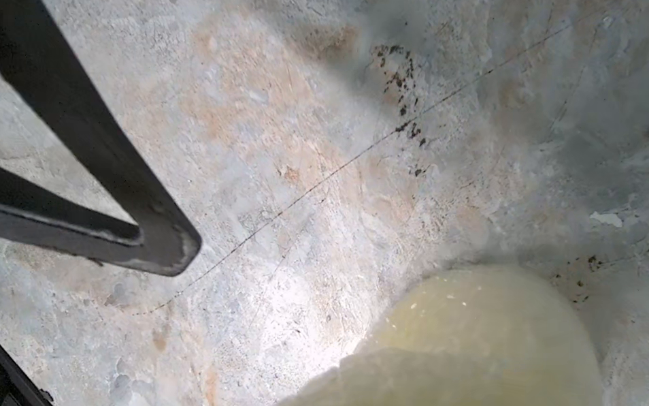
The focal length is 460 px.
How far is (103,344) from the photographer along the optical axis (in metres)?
0.282

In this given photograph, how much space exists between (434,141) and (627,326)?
0.107 m

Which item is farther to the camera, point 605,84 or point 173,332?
point 173,332

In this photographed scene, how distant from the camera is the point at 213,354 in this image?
0.250 m

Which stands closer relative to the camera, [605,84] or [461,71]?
[605,84]

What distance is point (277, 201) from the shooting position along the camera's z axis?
0.778ft

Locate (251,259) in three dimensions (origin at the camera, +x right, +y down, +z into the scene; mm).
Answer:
(-38, 29, 242)

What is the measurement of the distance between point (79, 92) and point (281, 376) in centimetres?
16.8

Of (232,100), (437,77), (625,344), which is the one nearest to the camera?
(625,344)

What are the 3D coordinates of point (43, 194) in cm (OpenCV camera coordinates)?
(-7.5, -0.1, 12.7)

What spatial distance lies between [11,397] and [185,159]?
21.2 centimetres

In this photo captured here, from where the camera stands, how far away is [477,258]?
0.199m

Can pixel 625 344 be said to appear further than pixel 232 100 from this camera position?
No

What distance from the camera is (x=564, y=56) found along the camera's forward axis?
0.623 feet

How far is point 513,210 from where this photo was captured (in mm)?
194

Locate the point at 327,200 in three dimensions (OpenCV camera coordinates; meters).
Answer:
(0.002, 0.000, 0.226)

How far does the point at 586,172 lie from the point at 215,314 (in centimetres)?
19.0

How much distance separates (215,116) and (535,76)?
0.509ft

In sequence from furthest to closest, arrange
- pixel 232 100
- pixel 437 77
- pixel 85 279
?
1. pixel 85 279
2. pixel 232 100
3. pixel 437 77

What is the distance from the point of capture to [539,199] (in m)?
0.191

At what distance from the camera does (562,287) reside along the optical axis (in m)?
0.185

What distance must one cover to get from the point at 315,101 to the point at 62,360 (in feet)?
0.749

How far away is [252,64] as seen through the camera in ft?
0.802
